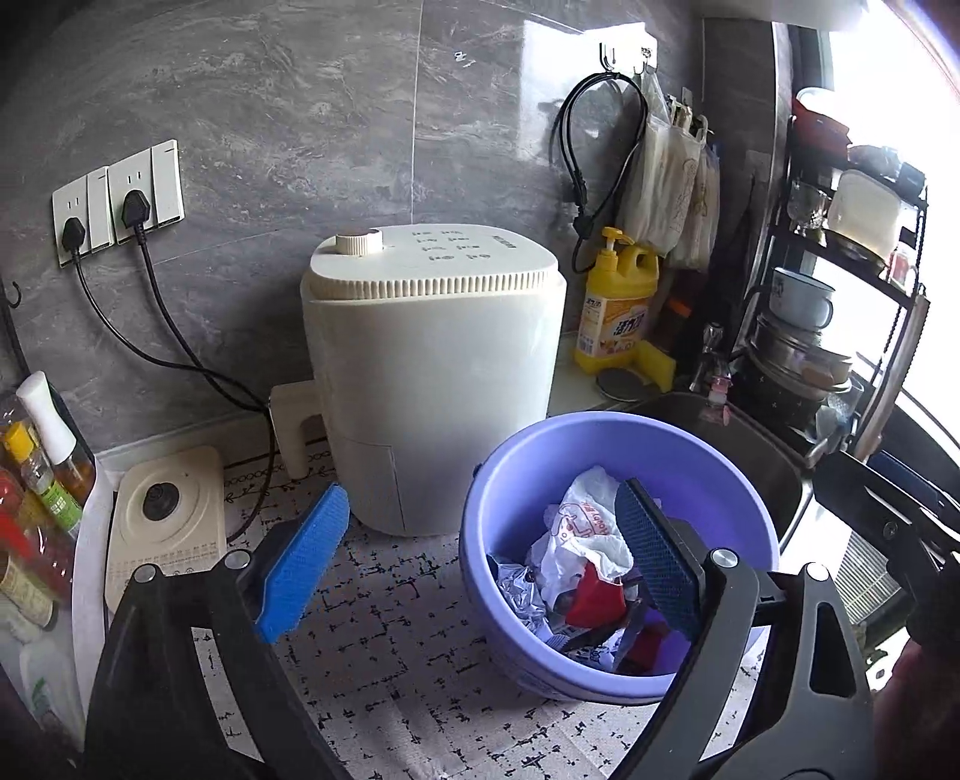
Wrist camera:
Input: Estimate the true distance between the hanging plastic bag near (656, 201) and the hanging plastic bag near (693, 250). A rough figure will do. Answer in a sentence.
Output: I get 140 millimetres.
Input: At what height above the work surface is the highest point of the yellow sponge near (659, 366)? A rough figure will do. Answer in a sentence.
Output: It reaches 46 millimetres.
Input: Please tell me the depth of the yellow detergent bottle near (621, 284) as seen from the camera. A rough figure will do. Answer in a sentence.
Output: It's about 514 millimetres away.
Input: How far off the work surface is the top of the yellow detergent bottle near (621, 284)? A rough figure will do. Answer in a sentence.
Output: Its top is 207 millimetres up.
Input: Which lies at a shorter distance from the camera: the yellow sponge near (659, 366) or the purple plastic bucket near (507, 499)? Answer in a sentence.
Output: The purple plastic bucket sits closer.
